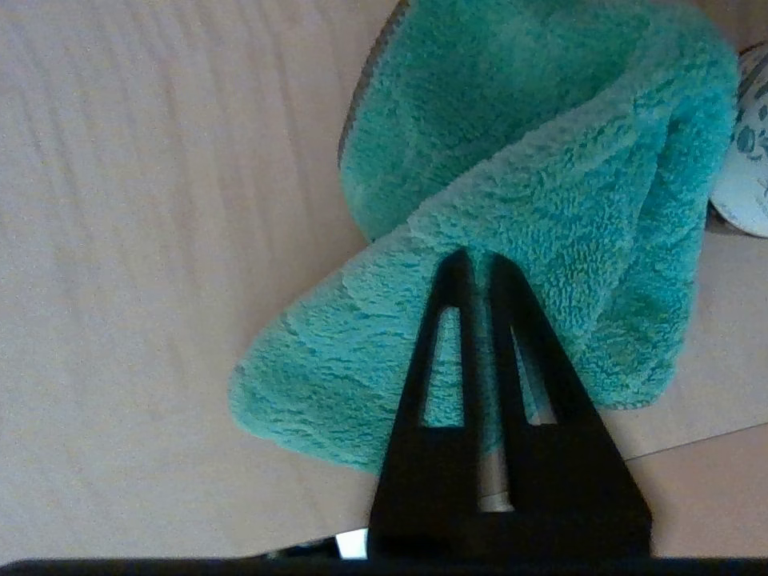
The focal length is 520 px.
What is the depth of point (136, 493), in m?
0.217
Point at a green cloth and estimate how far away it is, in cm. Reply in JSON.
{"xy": [538, 141], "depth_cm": 12.5}
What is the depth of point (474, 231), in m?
0.132
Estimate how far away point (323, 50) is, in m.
0.192
